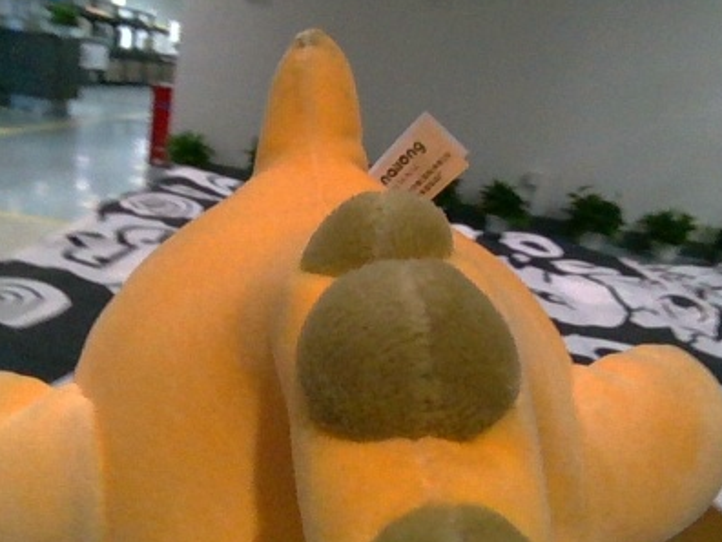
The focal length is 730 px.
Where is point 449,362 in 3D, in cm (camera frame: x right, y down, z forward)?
(0.8, 0.8, 6.7)

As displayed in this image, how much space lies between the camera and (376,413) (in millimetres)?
65

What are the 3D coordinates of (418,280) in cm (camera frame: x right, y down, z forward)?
(0.6, 0.1, 7.1)

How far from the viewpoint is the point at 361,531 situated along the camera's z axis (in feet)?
0.204

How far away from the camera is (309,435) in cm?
7.0

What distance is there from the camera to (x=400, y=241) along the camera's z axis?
8.1cm

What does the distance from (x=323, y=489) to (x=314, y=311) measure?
0.017 meters

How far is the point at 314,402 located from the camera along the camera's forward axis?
0.068 metres

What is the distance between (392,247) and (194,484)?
63 mm

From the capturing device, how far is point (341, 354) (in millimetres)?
67

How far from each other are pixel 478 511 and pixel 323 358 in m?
0.020

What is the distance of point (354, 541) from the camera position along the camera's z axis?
62 mm

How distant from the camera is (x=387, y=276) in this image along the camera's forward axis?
7.2 centimetres

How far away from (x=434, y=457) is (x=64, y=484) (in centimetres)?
9.4

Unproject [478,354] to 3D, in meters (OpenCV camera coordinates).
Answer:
(0.011, 0.008, 0.068)

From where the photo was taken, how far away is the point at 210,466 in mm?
119
